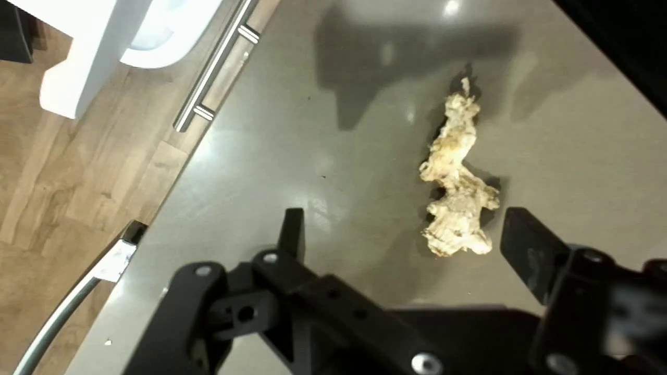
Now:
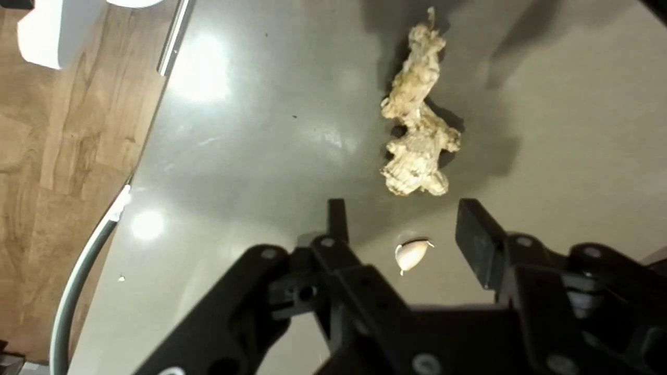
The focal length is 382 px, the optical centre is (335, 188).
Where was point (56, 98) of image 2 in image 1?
[34, 149]
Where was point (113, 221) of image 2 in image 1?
[98, 278]
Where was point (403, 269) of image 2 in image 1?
hidden
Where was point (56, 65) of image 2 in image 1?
[72, 114]
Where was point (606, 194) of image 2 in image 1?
hidden
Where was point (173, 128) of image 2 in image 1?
[200, 181]
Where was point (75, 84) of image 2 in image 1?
[58, 136]
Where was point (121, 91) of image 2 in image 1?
[105, 147]
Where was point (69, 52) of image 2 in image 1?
[85, 102]
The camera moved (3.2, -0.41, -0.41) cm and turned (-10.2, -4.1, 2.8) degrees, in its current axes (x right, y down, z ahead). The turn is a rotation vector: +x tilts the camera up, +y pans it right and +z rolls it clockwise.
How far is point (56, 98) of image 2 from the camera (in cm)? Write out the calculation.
In image 1: (34, 149)
Lens distortion: small
Without the rotation = (34, 149) rotated by (10.2, 4.1, -2.8) degrees = (65, 96)
Parallax in x = 65 - 56 = 9 px, too small to triangulate
Estimated depth ≈ 116.2 cm
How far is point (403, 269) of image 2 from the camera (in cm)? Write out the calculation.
In image 1: hidden, so can't triangulate
Estimated depth ≈ 30.3 cm
